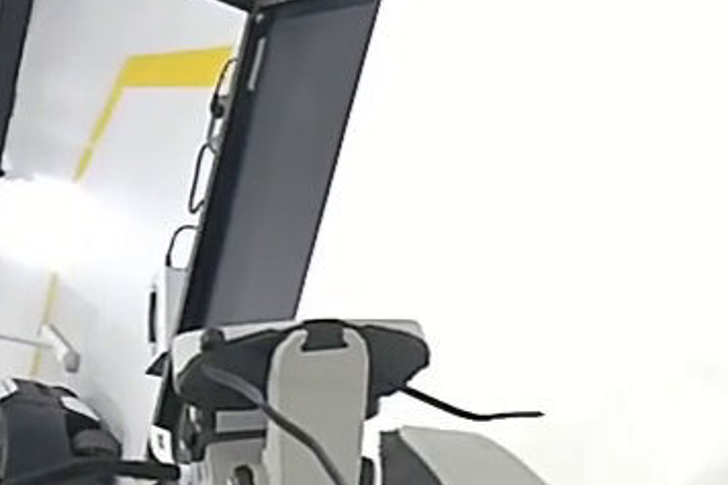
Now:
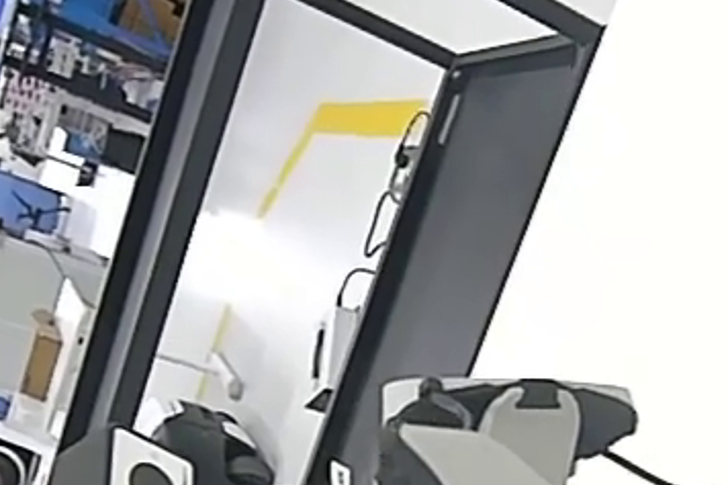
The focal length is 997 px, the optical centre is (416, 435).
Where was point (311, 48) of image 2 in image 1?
out of view
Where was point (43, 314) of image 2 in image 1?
out of view
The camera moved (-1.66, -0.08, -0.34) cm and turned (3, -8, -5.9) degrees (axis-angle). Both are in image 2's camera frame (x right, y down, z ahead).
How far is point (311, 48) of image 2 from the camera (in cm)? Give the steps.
Match in image 1: out of view, so can't triangulate
Estimated depth ~ 346.5 cm
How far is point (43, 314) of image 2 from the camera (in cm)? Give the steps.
Match in image 1: out of view, so can't triangulate
Estimated depth ~ 331.9 cm
